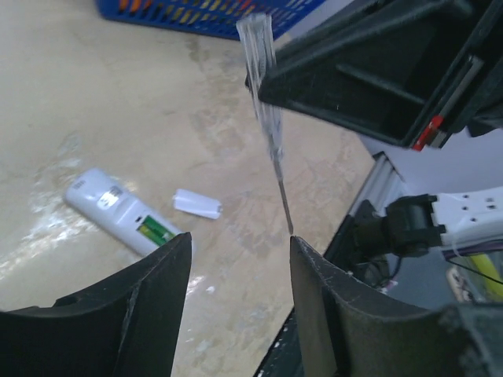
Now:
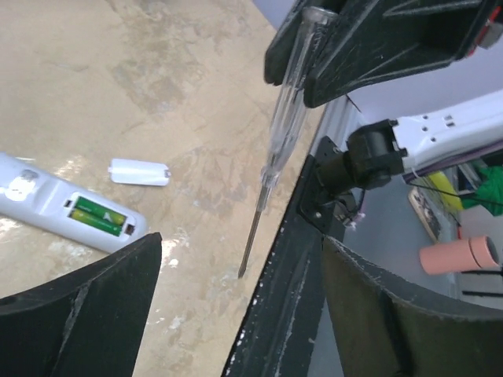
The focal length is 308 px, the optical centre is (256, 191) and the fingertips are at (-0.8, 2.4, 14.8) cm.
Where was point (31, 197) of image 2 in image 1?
[113, 209]
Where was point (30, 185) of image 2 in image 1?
[114, 199]
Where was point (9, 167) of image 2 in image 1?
[103, 182]
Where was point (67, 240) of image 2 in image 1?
[130, 250]
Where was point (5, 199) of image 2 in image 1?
[95, 207]
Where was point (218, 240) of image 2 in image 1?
[252, 278]
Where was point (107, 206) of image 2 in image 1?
[167, 228]
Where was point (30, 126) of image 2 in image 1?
[123, 153]
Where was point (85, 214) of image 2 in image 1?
[149, 231]
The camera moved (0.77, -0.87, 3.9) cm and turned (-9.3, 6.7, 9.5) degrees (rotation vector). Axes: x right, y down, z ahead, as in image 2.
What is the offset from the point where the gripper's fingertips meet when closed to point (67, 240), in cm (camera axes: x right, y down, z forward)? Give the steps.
Match in image 1: (130, 250)
Lens distortion: small, but the point shifts too little to triangulate reliably
Estimated depth ≈ 26.8 cm
Right of the camera ≈ -16.7 cm
Down from the camera ≈ 4.4 cm
From the fingertips = (right, down, depth) - fingertips = (-16.7, 4.4, 26.8) - (-0.8, 2.4, 14.8) = (-15.9, 2.0, 12.0) cm
Is that point where the fingertips would close? no
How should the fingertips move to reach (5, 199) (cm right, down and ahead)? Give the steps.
Match in image 1: (95, 207)
Lens distortion: small
Corrected for the turn = (95, 207) rotated by (9.3, -6.7, -9.5) degrees = (48, 188)
Shift in x = 48 - 5 = 43 px
Pixels from centre = 48 - 256 = -208 px
Depth = (focal length · move right - pixels from centre · move ahead) / shift = (308 · 0.77 - (-208) · 3.9) / 43 = (237.16 - (-811.2)) / 43 = 1048.36 / 43 = 24.4 cm
Right of the camera ≈ -20.3 cm
Down from the camera ≈ 0.7 cm
From the fingertips = (right, down, depth) - fingertips = (-20.3, 0.7, 24.4) - (-0.8, 2.4, 14.8) = (-19.5, -1.7, 9.6) cm
Is that point where the fingertips would close? no
